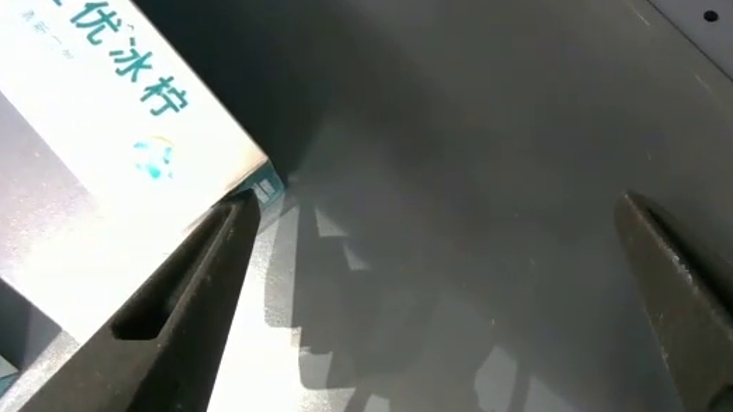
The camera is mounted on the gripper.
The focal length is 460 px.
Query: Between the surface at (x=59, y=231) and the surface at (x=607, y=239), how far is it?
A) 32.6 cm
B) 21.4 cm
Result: B)
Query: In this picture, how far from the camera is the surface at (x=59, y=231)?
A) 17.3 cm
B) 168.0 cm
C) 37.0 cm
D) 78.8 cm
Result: A)
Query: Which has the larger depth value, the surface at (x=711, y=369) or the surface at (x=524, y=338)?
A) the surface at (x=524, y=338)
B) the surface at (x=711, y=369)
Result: A)
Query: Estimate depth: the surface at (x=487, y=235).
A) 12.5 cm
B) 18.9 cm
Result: B)
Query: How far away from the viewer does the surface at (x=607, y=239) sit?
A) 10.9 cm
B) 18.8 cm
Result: B)
